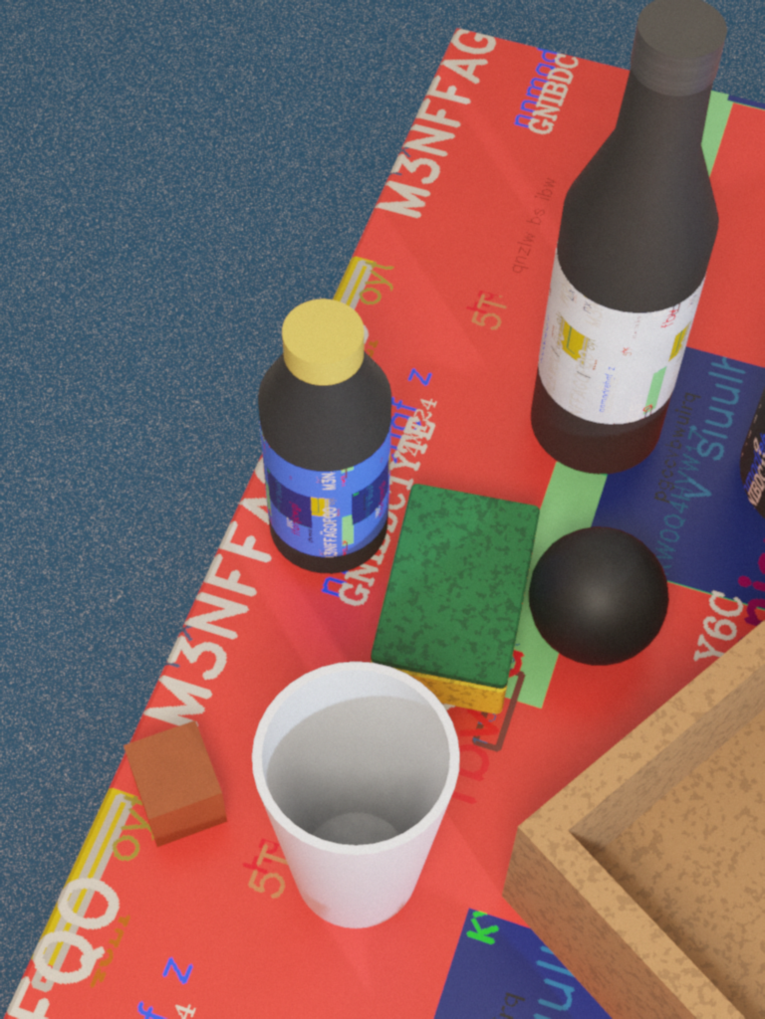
Query: What's the spatial distance between the cup at (356, 786) and the bottle at (633, 253)? Answer in a sentence.
Result: That's roughly 23 centimeters.
Query: What's the spatial distance between the ball at (599, 596) and the sponge at (457, 594)? Answer in a sentence.
Result: That's roughly 6 centimeters.
Query: What's the spatial distance between the surface at (284, 409) and the surface at (709, 232)? Answer in a sentence.
Result: That's roughly 17 centimeters.
Query: What's the spatial distance between the surface at (412, 803) and the surface at (692, 816)? Answer in a sentence.
Result: That's roughly 12 centimeters.
Query: What's the spatial distance between the surface at (704, 845) and the surface at (340, 371)? Answer in a sentence.
Result: That's roughly 23 centimeters.
